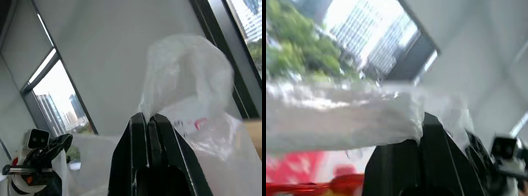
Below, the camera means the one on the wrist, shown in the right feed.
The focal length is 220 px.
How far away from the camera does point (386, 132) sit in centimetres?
7.1

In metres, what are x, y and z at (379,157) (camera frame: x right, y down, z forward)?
(-0.005, 0.018, 0.066)

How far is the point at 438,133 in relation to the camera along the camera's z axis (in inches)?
2.85

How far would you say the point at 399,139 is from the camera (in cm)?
7.1

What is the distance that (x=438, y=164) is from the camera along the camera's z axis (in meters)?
0.06

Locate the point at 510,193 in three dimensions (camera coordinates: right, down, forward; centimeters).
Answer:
(14.5, 12.3, 28.7)

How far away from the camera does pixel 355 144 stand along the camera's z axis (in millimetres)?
73

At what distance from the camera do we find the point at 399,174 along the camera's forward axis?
61 millimetres

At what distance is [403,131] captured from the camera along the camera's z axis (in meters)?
0.07

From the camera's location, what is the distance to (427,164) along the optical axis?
63 mm

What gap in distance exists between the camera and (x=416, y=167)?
2.48 inches
